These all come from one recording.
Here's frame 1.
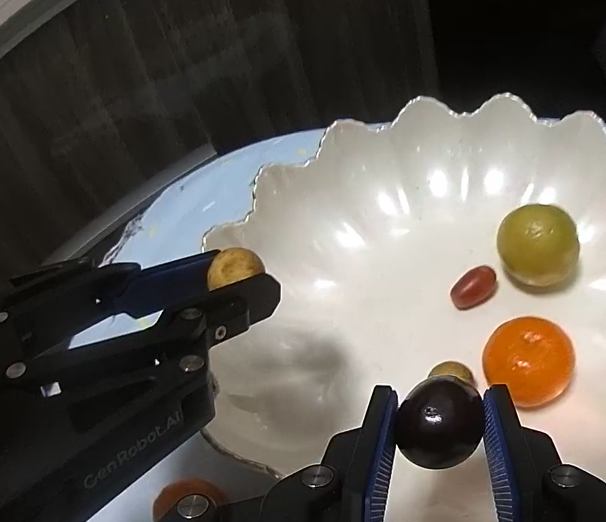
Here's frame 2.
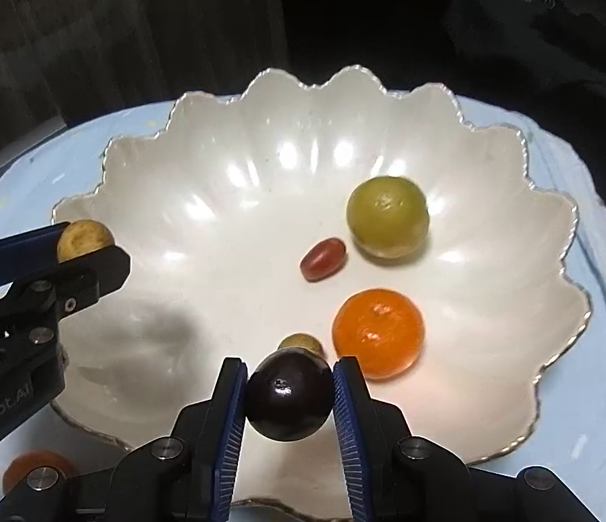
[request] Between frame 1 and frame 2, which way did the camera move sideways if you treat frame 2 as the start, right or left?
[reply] left
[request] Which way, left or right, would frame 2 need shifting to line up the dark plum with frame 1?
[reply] right
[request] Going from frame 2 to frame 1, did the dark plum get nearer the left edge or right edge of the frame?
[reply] right edge
